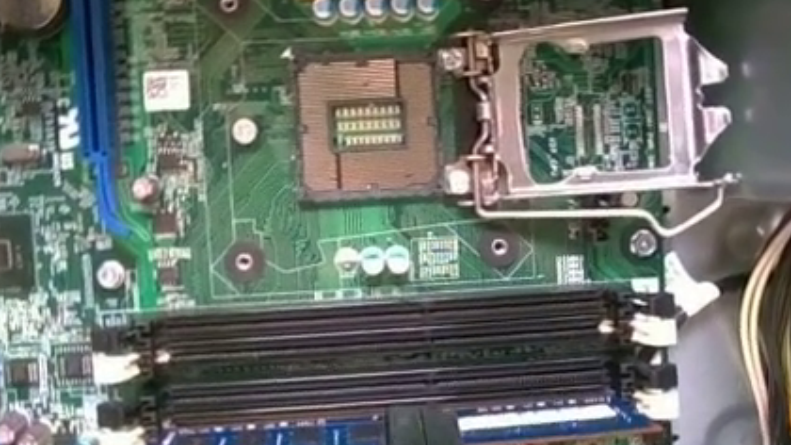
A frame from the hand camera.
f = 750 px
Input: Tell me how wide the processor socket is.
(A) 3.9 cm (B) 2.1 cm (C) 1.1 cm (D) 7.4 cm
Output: A
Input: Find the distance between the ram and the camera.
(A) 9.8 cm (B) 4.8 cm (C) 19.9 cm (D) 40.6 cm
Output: C
